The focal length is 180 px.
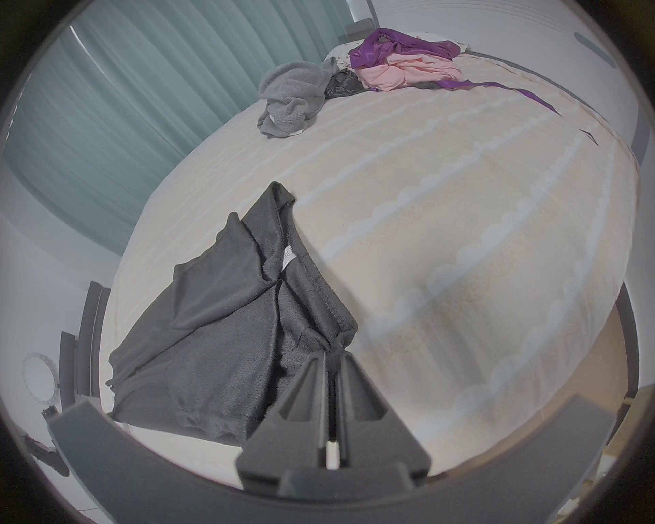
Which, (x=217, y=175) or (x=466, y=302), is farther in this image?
(x=217, y=175)

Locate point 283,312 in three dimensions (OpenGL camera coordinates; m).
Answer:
(-0.034, -0.038, -0.131)

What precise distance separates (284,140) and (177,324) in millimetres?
347

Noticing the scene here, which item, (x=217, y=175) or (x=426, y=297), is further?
(x=217, y=175)

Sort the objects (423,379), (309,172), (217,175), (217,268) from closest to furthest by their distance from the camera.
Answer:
(423,379) < (217,268) < (309,172) < (217,175)

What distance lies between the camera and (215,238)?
22.9 cm

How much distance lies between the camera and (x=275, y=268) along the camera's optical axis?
0.151 metres

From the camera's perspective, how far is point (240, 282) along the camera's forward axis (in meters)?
0.159

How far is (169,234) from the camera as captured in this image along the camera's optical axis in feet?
1.076

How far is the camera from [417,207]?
0.455 ft

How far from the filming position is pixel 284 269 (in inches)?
6.00

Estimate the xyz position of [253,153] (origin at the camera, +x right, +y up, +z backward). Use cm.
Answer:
(-15.6, 22.9, -32.0)

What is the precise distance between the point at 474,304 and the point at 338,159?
0.208 metres

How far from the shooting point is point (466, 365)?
0.267ft

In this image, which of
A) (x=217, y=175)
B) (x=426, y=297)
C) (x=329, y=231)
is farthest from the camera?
(x=217, y=175)

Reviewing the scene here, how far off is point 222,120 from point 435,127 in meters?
1.532

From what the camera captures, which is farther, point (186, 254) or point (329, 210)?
point (186, 254)

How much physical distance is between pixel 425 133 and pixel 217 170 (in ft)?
1.468

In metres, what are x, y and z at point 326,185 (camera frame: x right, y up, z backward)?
(-0.001, 0.085, -0.189)

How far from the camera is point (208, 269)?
7.68 inches

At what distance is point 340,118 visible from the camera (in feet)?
0.855

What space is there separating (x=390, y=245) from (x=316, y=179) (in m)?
0.125

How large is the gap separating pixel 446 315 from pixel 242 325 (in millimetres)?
162
